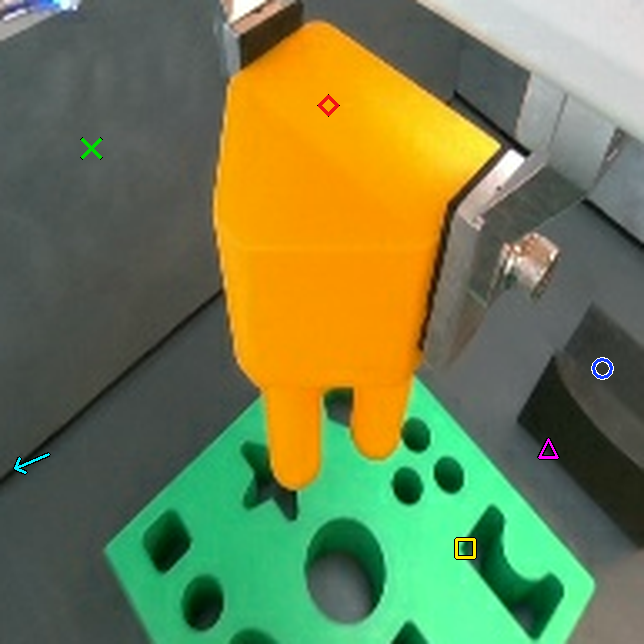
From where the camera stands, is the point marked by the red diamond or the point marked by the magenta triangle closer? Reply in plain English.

Of the point marked by the red diamond and the point marked by the magenta triangle, nearest the camera position is the point marked by the red diamond.

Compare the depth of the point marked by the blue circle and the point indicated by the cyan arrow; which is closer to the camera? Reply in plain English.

The nearer to the camera, of the point marked by the blue circle and the point indicated by the cyan arrow, is the point indicated by the cyan arrow.

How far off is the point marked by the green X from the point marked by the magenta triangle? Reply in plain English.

The 3D distance between the point marked by the magenta triangle and the point marked by the green X comes to 39.3 centimetres.

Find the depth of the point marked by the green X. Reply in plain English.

The point marked by the green X sits 35.3 centimetres from the camera.

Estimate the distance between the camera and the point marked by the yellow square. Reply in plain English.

In camera coordinates, the point marked by the yellow square has a depth of 38.8 centimetres.

